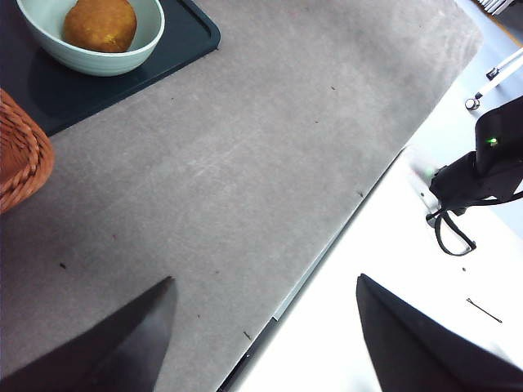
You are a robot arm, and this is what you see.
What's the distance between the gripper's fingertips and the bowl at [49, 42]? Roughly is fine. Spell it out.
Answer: thirty centimetres
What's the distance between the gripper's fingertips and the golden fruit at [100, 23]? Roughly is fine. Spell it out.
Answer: thirty-two centimetres
